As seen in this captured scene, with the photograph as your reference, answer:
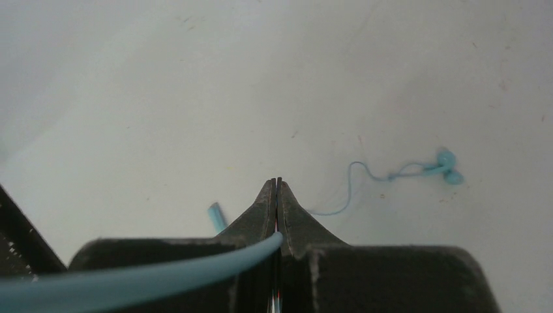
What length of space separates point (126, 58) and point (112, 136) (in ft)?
0.306

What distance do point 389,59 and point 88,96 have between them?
0.333 m

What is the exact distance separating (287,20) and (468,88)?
217 mm

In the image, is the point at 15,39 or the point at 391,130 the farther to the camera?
the point at 15,39

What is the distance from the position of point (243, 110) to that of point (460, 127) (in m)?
0.227

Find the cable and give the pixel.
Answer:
[130, 280]

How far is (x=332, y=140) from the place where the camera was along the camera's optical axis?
0.287 m

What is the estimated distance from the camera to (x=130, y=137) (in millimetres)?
287

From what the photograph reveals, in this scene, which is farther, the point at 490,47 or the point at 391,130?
the point at 490,47

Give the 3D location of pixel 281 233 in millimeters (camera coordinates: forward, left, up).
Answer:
(82, -1, -22)

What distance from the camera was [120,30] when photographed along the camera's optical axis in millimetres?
324

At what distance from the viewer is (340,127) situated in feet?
0.955

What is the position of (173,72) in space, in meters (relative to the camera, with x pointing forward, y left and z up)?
(0.308, 0.116, 0.092)

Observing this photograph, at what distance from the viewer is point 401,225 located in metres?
0.263

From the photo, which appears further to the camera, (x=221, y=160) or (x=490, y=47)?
(x=490, y=47)

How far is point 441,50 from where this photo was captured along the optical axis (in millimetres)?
318

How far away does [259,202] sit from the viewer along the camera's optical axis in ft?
0.362

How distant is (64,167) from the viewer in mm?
279
